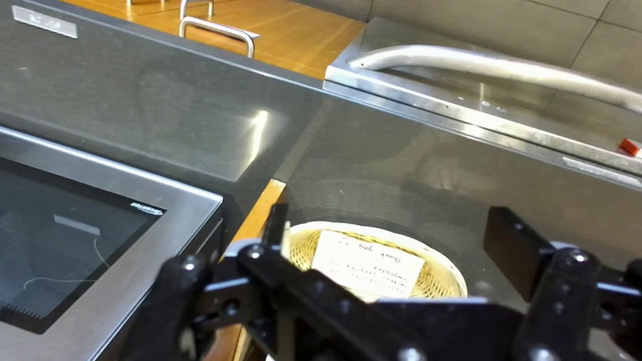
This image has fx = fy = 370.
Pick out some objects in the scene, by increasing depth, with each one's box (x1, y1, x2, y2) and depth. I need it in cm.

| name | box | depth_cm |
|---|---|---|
| silver microwave oven | [0, 127, 223, 361] | 35.0 |
| yellow wicker basket | [282, 222, 467, 302] | 42.5 |
| white paper note | [312, 230, 425, 298] | 44.9 |
| wooden board | [65, 0, 365, 79] | 68.1 |

